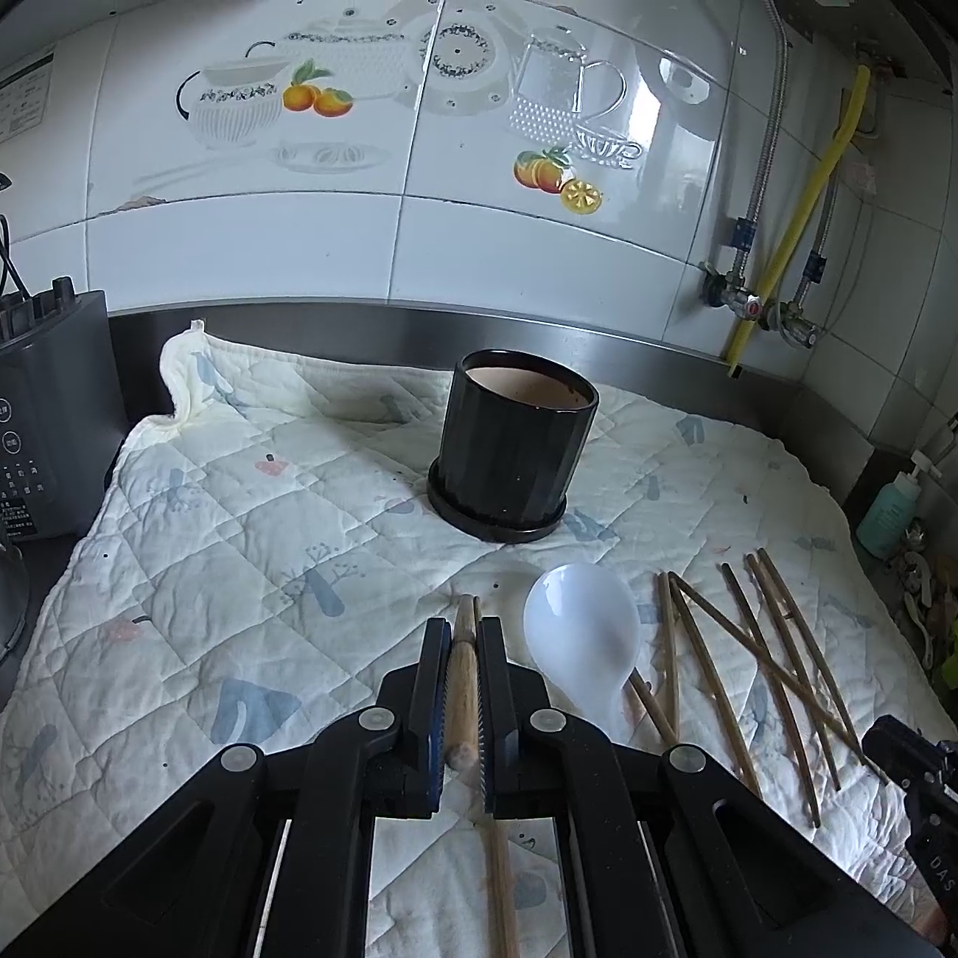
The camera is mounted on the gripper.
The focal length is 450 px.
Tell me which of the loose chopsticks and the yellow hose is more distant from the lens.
the yellow hose
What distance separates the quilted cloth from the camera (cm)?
29.2 cm
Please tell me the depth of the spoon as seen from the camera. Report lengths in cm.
26.9 cm
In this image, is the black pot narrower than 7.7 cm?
no
